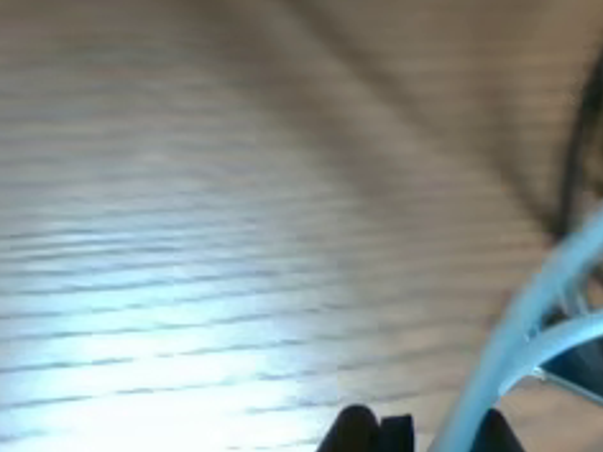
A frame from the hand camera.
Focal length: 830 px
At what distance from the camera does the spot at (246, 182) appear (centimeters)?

19.9 cm

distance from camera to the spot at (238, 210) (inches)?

7.9 in

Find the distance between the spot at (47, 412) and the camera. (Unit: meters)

0.204 m

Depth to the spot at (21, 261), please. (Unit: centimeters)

19.4 cm

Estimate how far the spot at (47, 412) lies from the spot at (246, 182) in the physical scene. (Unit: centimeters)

6.9 cm

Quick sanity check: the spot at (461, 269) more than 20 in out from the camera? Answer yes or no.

No

